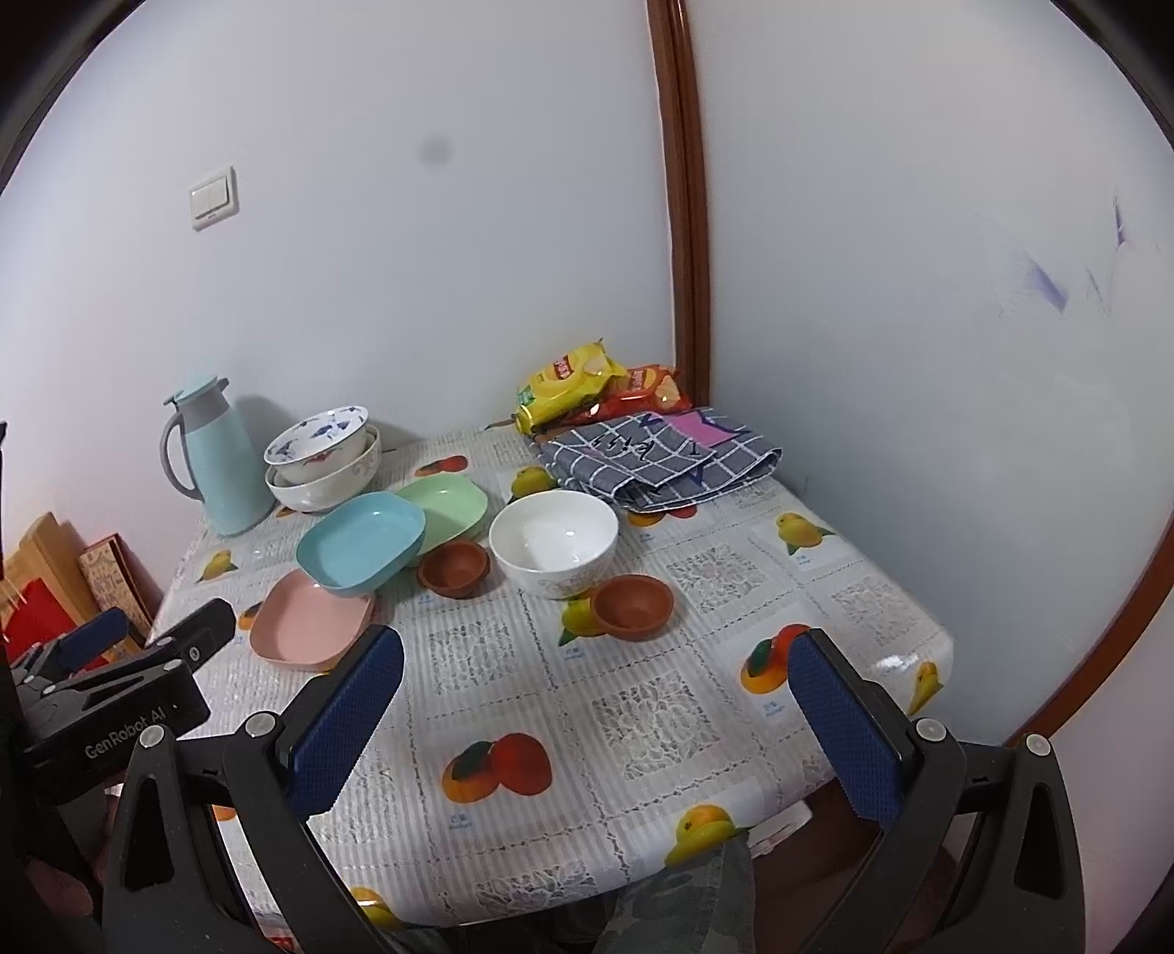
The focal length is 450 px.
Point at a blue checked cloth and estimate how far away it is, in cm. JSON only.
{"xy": [646, 465], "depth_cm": 55.6}
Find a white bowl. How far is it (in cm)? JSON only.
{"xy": [552, 541], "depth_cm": 47.1}
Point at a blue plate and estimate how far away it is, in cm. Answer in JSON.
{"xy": [368, 538], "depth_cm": 45.9}
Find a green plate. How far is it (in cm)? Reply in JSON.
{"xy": [450, 501], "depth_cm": 56.3}
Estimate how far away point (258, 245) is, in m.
0.476
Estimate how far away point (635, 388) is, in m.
0.690
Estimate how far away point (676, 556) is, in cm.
46.3
